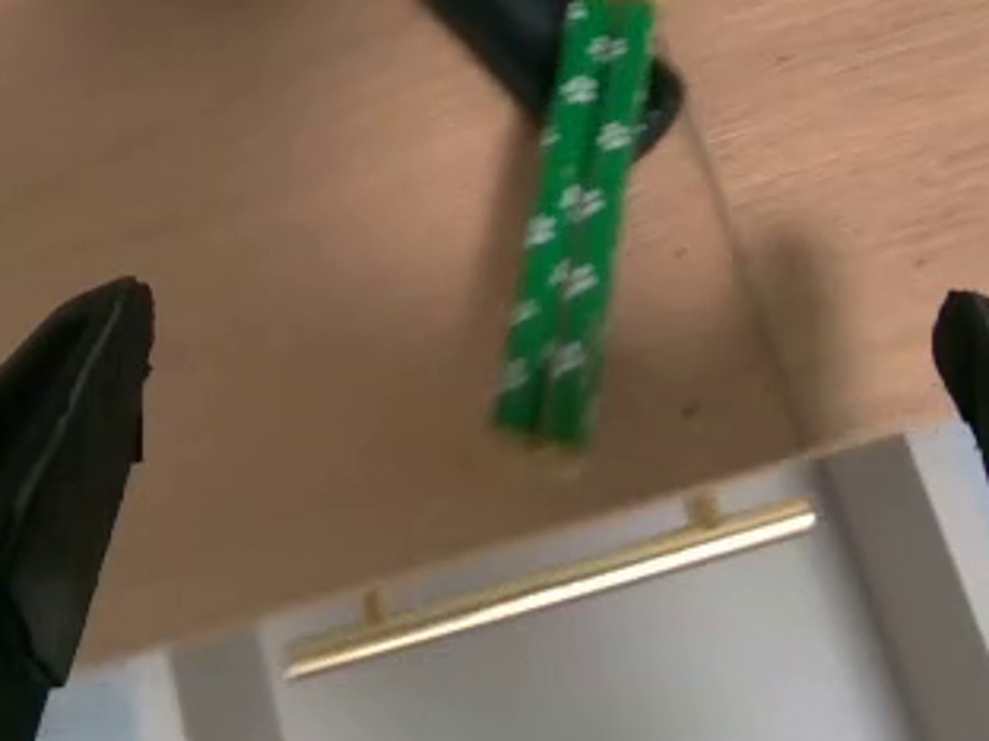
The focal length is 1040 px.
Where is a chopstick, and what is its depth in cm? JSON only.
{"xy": [546, 406], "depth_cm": 17.3}
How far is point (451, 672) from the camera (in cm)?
55.7
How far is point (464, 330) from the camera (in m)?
0.19
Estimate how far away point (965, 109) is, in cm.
18.7
